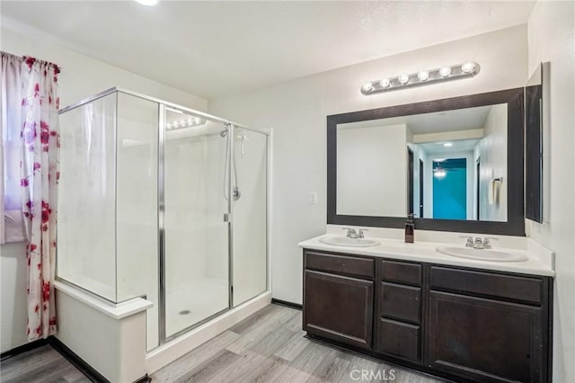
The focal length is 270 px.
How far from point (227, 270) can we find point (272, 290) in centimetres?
66

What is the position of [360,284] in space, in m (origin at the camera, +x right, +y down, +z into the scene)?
(0.56, 0.71, 2.09)

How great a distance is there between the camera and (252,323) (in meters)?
2.67

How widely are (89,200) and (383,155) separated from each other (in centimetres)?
248

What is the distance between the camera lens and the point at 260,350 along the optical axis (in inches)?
86.4

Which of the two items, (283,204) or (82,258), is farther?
(283,204)

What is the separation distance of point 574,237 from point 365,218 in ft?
4.85

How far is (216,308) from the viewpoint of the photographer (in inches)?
103

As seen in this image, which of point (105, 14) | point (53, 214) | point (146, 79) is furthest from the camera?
point (146, 79)

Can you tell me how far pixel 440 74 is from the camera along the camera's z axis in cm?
220

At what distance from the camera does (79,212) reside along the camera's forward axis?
2.17 m

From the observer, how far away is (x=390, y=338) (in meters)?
1.97

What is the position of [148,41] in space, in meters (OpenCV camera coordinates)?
(-1.14, -1.23, 2.24)

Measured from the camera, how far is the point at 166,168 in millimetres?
2426

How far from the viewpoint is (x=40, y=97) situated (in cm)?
216

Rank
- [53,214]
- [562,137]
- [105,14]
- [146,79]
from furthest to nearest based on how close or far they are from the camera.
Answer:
[146,79] > [53,214] > [105,14] > [562,137]

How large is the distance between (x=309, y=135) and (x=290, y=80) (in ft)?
2.21

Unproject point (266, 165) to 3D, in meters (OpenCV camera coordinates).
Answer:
(-0.25, -0.30, 3.20)

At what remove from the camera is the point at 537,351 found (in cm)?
155

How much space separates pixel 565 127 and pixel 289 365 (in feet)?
7.16

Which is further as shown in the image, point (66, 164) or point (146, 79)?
point (146, 79)

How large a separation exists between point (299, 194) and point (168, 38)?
1.86 m

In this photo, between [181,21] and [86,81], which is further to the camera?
[86,81]
